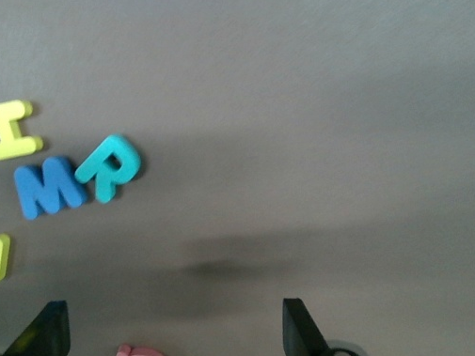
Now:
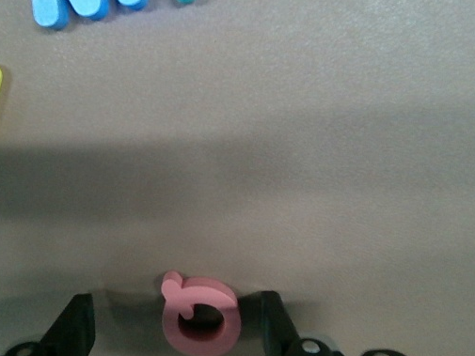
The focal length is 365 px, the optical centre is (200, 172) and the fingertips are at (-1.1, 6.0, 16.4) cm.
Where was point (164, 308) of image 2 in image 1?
out of view
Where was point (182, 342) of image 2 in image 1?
out of view
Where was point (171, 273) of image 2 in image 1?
[123, 346]
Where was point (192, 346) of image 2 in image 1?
out of view
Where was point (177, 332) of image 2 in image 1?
out of view
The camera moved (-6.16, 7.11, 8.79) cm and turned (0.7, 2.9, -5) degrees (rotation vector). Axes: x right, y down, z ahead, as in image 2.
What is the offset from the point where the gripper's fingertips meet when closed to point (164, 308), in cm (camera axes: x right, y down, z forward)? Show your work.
Match in image 1: out of view, so can't triangulate
Estimated depth ≈ 14.2 cm
Right of the camera = (x - centre x) × depth / focal length = (164 - 200) × 14.2 / 365 = -1.4 cm
Down from the camera = (y - centre y) × depth / focal length = (308 - 172) × 14.2 / 365 = 5.3 cm
From the fingertips = (right, down, depth) - fingertips = (-1.4, 5.3, 14.2) - (-1.1, 6.0, 16.4) = (-0.3, -0.7, -2.2) cm
Between the fingers? yes
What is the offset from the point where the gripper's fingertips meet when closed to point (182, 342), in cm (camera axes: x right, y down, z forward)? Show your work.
Match in image 1: out of view, so can't triangulate
Estimated depth ≈ 14.5 cm
Right of the camera = (x - centre x) × depth / focal length = (182 - 200) × 14.5 / 365 = -0.7 cm
Down from the camera = (y - centre y) × depth / focal length = (342 - 172) × 14.5 / 365 = 6.8 cm
From the fingertips = (right, down, depth) - fingertips = (-0.7, 6.8, 14.5) - (-1.1, 6.0, 16.4) = (0.4, 0.8, -1.9) cm
Between the fingers? yes
